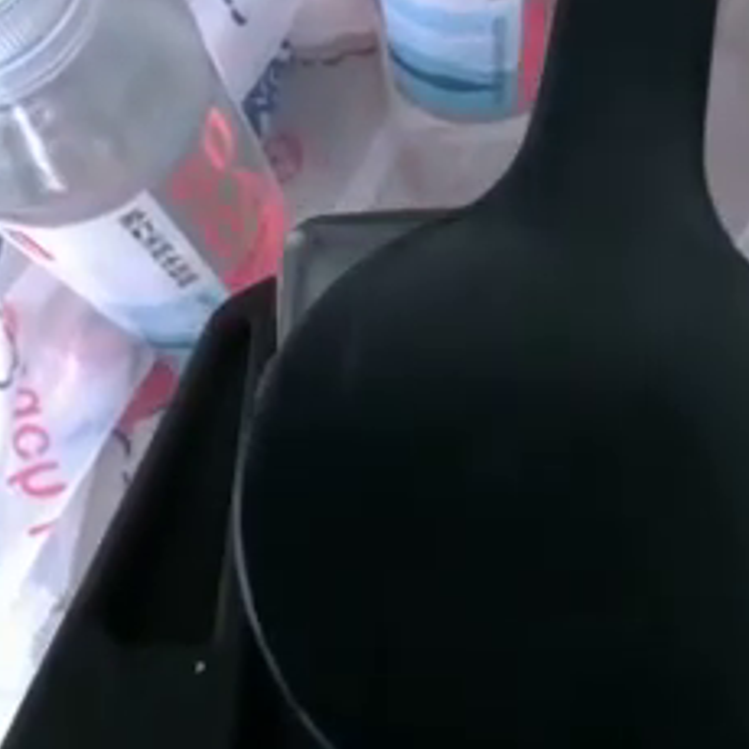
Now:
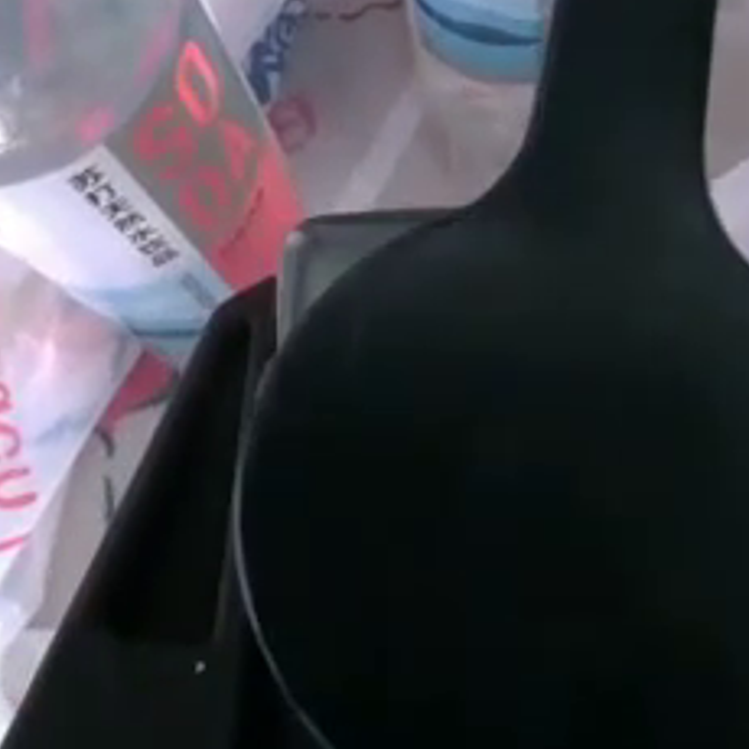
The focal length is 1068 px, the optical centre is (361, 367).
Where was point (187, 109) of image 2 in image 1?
[210, 160]
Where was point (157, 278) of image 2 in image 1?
[180, 297]
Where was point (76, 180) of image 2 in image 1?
[124, 220]
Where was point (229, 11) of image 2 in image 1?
[229, 65]
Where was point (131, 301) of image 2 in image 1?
[152, 316]
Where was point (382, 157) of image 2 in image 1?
[364, 184]
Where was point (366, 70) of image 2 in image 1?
[347, 109]
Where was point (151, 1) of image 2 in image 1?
[187, 81]
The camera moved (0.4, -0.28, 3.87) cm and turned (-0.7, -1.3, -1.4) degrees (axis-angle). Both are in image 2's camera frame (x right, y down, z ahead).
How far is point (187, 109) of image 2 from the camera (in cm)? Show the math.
In image 1: (210, 160)
Lens distortion: small
Without the rotation = (210, 160) rotated by (0.7, 1.3, 1.4) degrees = (240, 144)
Parallax in x = 240 - 187 = 53 px
Pixels from centre = 240 - 361 = -121 px
Depth = (focal length * move right - pixels from centre * move ahead) / parallax = (1068 * 0.4 - (-121) * 3.87) / 53 = (427.2 - (-468.27)) / 53 = 895.47 / 53 = 16.9 cm
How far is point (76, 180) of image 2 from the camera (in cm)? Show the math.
In image 1: (124, 220)
Lens distortion: small
Without the rotation = (124, 220) rotated by (0.7, 1.3, 1.4) degrees = (153, 202)
Parallax in x = 153 - 76 = 77 px
Pixels from centre = 153 - 361 = -208 px
Depth = (focal length * move right - pixels from centre * move ahead) / parallax = (1068 * 0.4 - (-208) * 3.87) / 77 = (427.2 - (-804.96)) / 77 = 1232.16 / 77 = 16.0 cm
